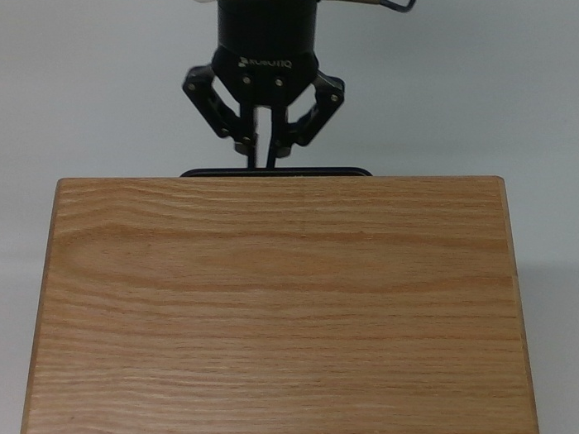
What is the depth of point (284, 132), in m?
0.597
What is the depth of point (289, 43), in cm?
53.1
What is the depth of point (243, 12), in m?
0.516
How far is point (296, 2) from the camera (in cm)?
51.6
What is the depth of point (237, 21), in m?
0.523
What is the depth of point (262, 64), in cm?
56.5
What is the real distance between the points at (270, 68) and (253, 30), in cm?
4.9
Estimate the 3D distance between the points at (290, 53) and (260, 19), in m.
0.035
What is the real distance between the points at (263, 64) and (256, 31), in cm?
4.6
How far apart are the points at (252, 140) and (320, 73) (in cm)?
8.8
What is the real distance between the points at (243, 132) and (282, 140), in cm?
3.2
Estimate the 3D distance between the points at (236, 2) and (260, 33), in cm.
2.7
